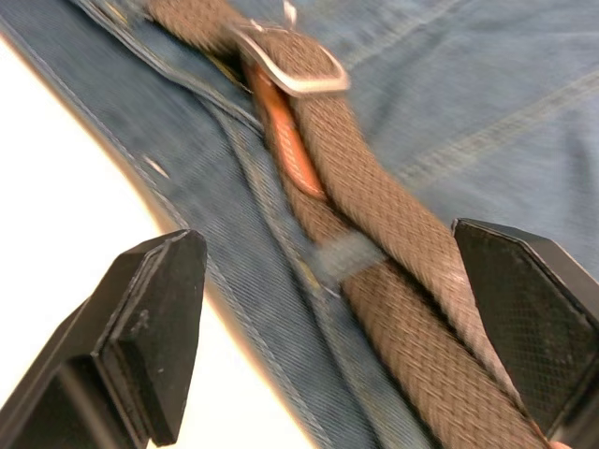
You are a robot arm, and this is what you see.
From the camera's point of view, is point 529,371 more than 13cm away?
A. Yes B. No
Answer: B. No
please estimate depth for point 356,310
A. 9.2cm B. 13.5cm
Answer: B. 13.5cm
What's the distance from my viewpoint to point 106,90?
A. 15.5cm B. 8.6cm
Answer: A. 15.5cm
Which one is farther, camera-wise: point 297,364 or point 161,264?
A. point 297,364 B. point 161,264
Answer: A. point 297,364
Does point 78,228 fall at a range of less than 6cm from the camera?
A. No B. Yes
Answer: A. No
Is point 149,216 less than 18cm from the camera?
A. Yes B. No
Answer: A. Yes
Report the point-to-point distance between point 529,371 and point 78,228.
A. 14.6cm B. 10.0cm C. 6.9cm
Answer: A. 14.6cm
